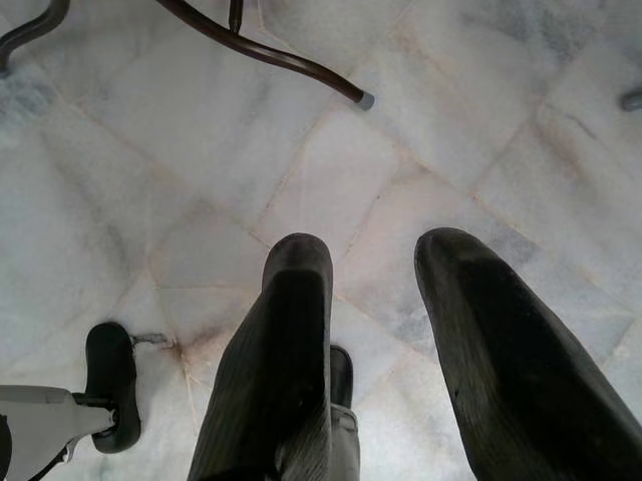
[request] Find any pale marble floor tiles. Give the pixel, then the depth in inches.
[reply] (302, 140), 25 inches
